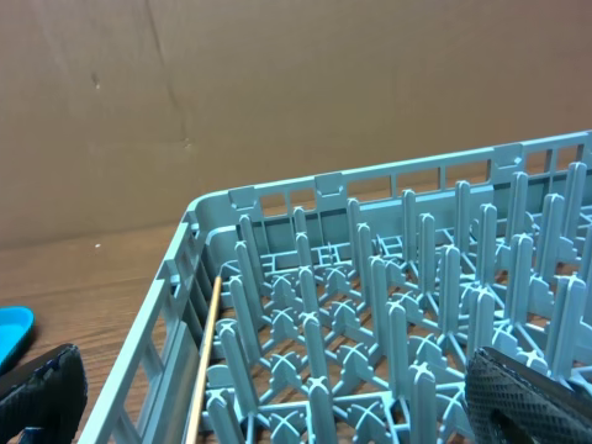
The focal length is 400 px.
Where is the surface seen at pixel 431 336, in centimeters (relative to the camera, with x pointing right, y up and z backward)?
(10.8, -9.1, -32.6)

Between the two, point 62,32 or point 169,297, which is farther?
point 62,32

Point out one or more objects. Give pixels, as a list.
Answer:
- rack [401, 307]

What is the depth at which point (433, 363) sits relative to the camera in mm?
291

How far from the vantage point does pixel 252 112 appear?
1.883ft

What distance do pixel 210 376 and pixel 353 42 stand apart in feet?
1.487

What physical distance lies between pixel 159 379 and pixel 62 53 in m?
0.482

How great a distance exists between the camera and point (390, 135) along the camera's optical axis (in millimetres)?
601

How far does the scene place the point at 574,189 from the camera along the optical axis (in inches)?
15.97

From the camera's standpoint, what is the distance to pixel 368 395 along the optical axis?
0.900 feet

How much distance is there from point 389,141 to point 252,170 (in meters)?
0.211

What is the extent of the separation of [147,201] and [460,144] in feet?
1.618

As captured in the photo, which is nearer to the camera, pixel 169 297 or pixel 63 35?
pixel 169 297

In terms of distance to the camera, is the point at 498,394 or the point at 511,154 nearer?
the point at 498,394

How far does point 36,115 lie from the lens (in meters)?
0.558

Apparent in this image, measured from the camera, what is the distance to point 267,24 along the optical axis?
0.522 meters

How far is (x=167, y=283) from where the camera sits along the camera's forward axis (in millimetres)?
300

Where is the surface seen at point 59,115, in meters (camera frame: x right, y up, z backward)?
(-0.344, 0.155, -0.560)
